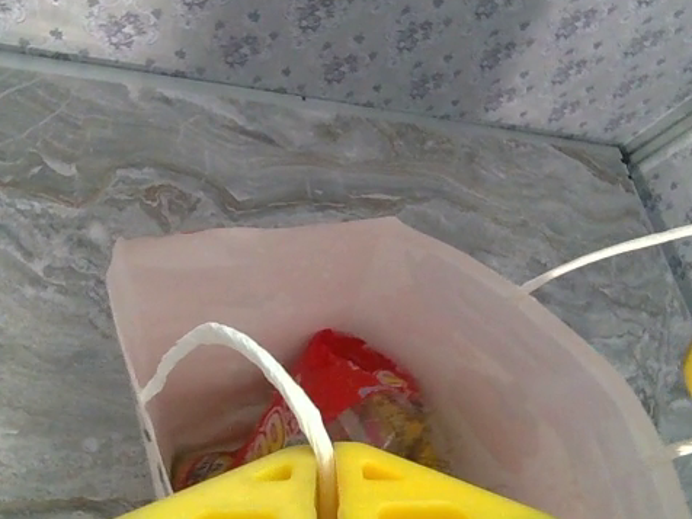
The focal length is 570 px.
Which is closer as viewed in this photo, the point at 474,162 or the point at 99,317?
the point at 99,317

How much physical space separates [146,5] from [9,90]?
0.472ft

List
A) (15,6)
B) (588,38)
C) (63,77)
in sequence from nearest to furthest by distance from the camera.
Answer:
1. (15,6)
2. (63,77)
3. (588,38)

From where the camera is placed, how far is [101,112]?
518 mm

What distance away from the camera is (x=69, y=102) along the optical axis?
0.507m

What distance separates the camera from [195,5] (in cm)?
51.8

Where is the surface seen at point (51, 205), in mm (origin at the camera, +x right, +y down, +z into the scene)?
(-245, -45, 461)

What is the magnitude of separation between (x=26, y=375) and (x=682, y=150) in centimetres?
91.2

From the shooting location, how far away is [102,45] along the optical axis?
0.538 meters

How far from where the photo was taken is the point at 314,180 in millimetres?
597

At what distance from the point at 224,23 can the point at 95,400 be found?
0.365 m

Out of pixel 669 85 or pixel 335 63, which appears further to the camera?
pixel 669 85

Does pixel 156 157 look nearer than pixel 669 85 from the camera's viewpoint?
Yes

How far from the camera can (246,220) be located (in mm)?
541

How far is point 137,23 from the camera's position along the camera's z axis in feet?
1.716

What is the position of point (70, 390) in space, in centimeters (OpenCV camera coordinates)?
(-20.4, 9.7, 41.0)

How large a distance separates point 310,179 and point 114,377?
279 millimetres

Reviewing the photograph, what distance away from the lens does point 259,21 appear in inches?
21.71

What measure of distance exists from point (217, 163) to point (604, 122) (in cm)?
59.3

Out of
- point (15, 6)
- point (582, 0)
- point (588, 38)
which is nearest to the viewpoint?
point (15, 6)

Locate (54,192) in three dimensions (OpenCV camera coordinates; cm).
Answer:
(-24.6, -5.6, 46.7)

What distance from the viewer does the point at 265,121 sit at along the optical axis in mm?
601

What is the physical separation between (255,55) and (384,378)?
16.74 inches
